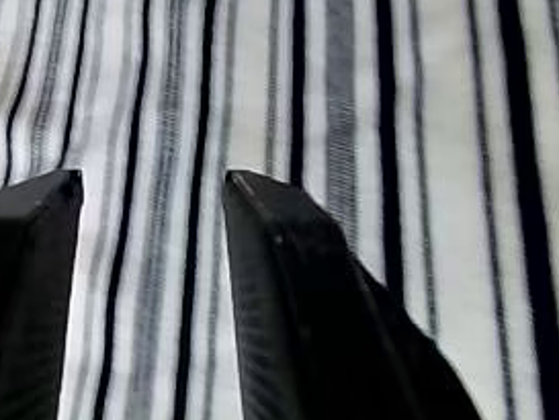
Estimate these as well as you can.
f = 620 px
**Question:** Between the point at (44,189) and the point at (162,31), what's the distance? [cm]
**Answer:** Approximately 10.7 cm.

**Question:** Does the point at (173,82) appear deeper in the image than the point at (17,255)?
**Answer:** Yes.

**Question:** distance the point at (17,255) and the point at (48,37)
[cm]
**Answer:** Approximately 14.6 cm.

